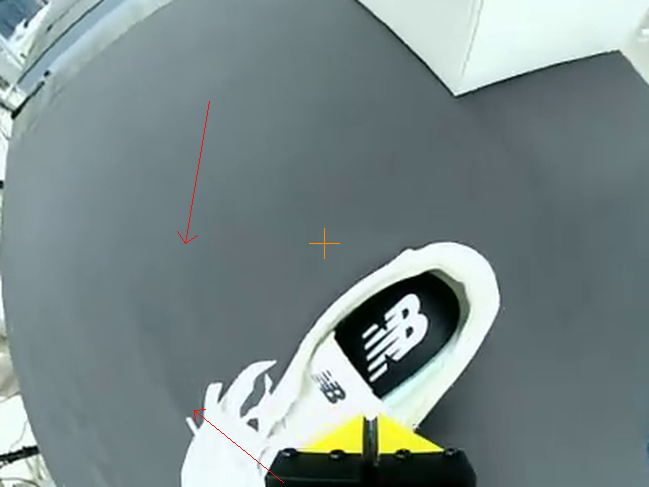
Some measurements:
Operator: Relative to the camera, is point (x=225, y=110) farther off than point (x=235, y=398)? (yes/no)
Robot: yes
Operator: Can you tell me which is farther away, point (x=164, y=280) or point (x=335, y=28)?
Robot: point (x=335, y=28)
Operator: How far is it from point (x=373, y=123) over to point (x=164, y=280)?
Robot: about 24.1 cm
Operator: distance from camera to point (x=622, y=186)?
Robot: about 24.2 cm
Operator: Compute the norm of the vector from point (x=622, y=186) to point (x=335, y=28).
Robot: about 35.8 cm
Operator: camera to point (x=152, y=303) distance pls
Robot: about 29.3 cm
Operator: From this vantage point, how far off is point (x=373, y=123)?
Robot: about 29.9 cm
